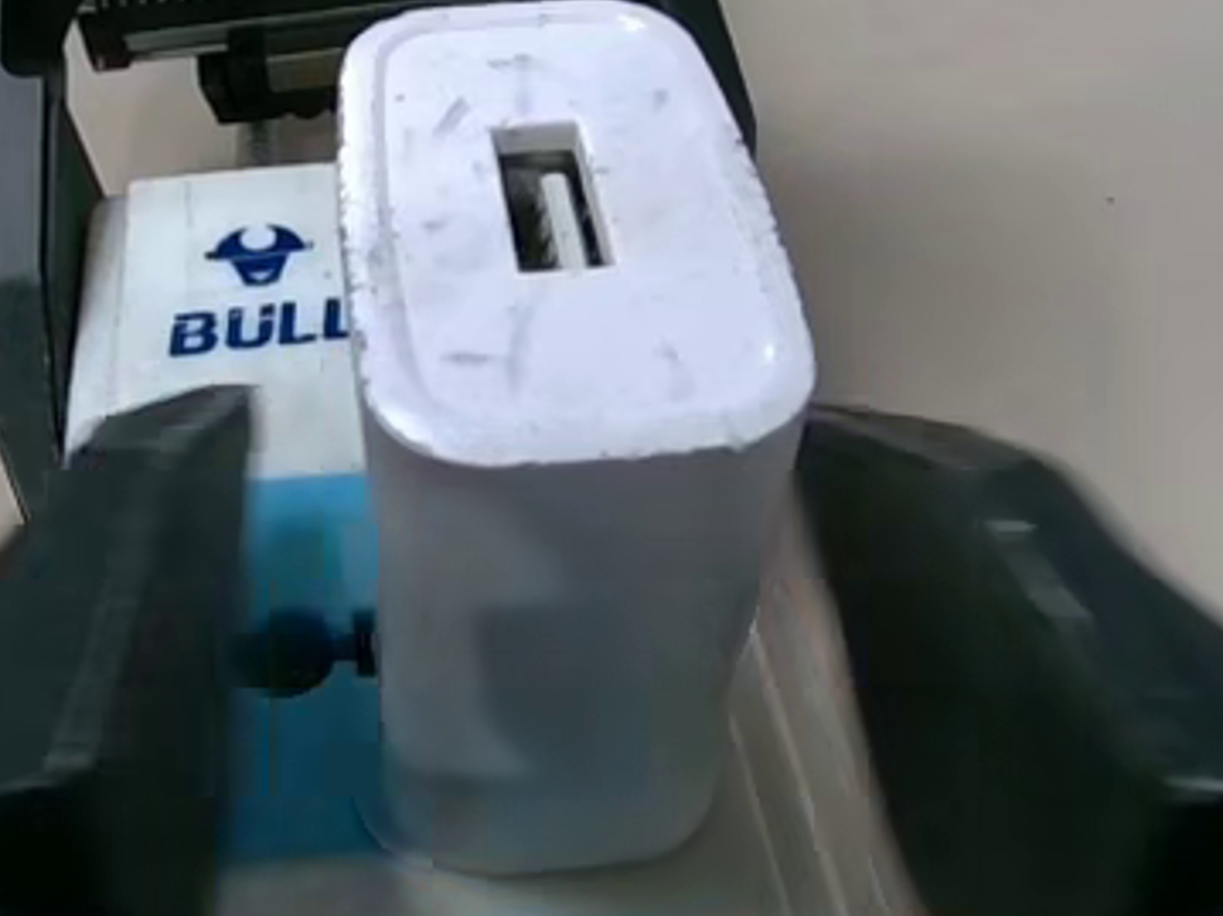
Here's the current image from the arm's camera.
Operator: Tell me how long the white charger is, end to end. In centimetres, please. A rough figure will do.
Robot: About 7 centimeters
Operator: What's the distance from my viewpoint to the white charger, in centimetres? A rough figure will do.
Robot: About 8 centimeters
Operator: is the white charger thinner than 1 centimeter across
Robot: No
